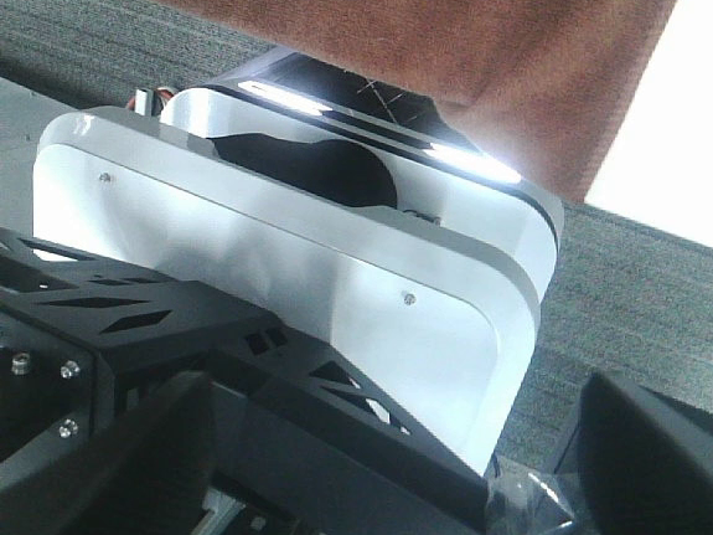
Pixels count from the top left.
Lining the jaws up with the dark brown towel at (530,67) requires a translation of 5.1 centimeters to the right and 5.6 centimeters up.
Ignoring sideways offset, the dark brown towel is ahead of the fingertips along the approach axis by 13.2 centimeters.
